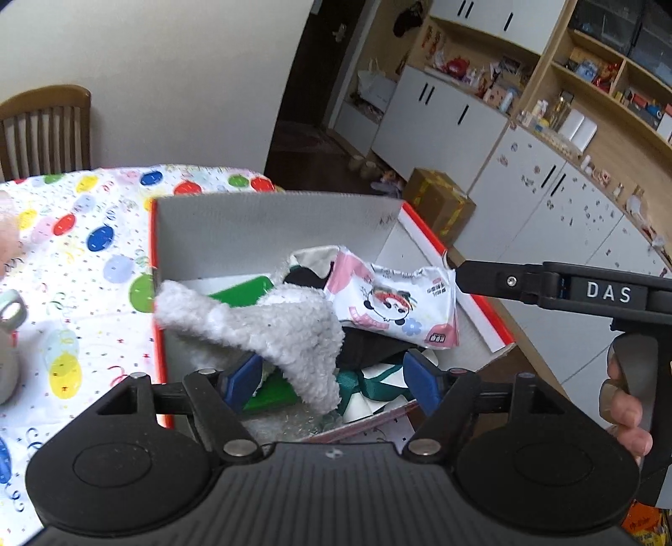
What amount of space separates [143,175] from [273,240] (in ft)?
0.888

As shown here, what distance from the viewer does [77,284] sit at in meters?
0.248

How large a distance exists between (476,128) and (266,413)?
1.846 metres

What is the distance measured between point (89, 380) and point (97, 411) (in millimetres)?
202

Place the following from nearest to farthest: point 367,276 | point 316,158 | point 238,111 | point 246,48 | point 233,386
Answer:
point 233,386
point 367,276
point 246,48
point 238,111
point 316,158

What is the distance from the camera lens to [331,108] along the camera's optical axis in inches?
102.38

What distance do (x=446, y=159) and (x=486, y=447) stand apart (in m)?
1.974

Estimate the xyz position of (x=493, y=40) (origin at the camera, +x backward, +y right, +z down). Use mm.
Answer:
(-1314, 987, -1473)

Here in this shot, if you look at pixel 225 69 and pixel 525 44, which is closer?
pixel 225 69

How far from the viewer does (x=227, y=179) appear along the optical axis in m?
0.449

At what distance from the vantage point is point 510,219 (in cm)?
146.2

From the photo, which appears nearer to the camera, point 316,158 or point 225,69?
point 225,69

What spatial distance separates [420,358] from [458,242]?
1.823m

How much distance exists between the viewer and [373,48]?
2172mm

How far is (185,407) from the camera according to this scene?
8.3 cm

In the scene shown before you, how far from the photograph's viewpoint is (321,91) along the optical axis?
2513mm

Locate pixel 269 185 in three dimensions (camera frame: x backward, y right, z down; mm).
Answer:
(-476, -100, -150)

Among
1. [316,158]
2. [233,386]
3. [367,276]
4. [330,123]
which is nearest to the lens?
[233,386]

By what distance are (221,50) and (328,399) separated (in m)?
1.099

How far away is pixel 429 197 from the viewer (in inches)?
62.46

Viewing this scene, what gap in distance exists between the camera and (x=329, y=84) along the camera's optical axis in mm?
2485

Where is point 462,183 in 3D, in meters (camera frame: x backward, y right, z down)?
(-1.685, 0.765, -0.570)

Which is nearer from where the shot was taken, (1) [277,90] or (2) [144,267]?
(2) [144,267]
